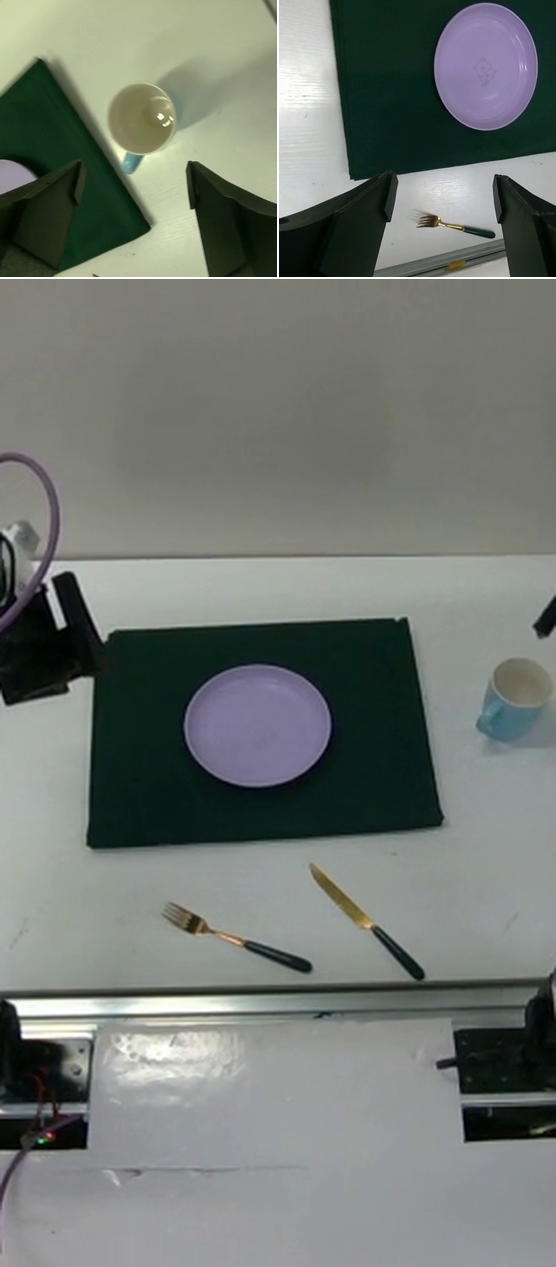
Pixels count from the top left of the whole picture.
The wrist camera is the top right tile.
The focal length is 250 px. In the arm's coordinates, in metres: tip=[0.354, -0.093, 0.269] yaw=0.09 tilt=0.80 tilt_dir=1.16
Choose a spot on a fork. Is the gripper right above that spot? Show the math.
Fork: at (455, 226)
Where the gripper would land: (378, 132)
Gap right in the picture ≈ 0.138 m
Gap up in the picture ≈ -0.192 m
Picture right, in the arm's axes = (cos(yaw), sin(yaw)) = (cos(0.09), sin(0.09)) = (0.996, 0.090)
Picture up, in the arm's axes = (-sin(yaw), cos(yaw)) = (-0.090, 0.996)
Move = gap right * picture right + gap up * picture up = 0.138 * (0.996, 0.090) + (-0.192) * (-0.090, 0.996) = (0.155, -0.179) m
Goal = tip + move = (0.354, -0.093) + (0.155, -0.179) = (0.509, -0.272) m
Length of the move = sqrt(0.155^2 + (-0.179)^2) = 0.237 m
Lined up (within 0.02 m)? 0.237 >= 0.02, so no
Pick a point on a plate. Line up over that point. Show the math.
Plate: at (486, 65)
Where the gripper would land: (378, 132)
Gap right in the picture ≈ 0.184 m
Gap up in the picture ≈ 0.107 m
Picture right, in the arm's axes = (cos(yaw), sin(yaw)) = (cos(0.09), sin(0.09)) = (0.996, 0.090)
Picture up, in the arm's axes = (-sin(yaw), cos(yaw)) = (-0.090, 0.996)
Move = gap right * picture right + gap up * picture up = 0.184 * (0.996, 0.090) + 0.107 * (-0.090, 0.996) = (0.174, 0.123) m
Goal = tip + move = (0.354, -0.093) + (0.174, 0.123) = (0.528, 0.030) m
Length of the move = sqrt(0.174^2 + 0.123^2) = 0.213 m
Lined up before moving (within 0.02 m)? 0.213 >= 0.02, so no
